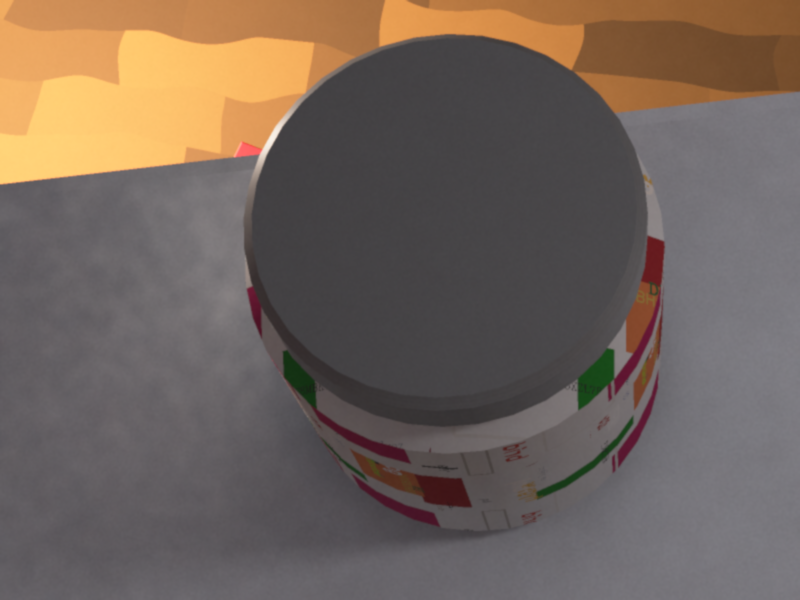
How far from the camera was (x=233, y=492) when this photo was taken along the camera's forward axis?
1.434 feet

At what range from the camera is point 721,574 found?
416mm

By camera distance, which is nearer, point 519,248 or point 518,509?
point 519,248

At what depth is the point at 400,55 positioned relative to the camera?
0.364m

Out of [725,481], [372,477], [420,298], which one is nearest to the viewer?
[420,298]

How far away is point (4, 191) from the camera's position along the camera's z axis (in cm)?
47.2

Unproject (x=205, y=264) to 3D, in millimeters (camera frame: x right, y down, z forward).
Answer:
(-49, -9, 458)

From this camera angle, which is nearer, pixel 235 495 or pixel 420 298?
pixel 420 298

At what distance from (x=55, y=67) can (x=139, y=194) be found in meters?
0.565

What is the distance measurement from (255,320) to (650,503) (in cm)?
11.1

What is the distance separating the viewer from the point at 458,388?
33.9 cm

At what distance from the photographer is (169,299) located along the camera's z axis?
0.456m

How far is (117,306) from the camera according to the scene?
45.7 centimetres

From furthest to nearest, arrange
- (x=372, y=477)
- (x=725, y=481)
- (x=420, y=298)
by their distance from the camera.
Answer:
(x=725, y=481) > (x=372, y=477) > (x=420, y=298)

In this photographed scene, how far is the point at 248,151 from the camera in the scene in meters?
0.871

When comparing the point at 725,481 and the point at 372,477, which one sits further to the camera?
the point at 725,481

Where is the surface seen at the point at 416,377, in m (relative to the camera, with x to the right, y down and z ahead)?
(0.003, 0.014, 0.341)

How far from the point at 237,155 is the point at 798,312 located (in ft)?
1.557

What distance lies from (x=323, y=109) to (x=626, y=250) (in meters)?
0.067

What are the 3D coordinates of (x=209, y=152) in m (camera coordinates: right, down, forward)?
(-0.102, -0.079, 0.979)

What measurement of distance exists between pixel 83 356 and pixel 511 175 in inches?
5.79

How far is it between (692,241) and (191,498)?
0.444 ft

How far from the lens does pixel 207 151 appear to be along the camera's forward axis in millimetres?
979
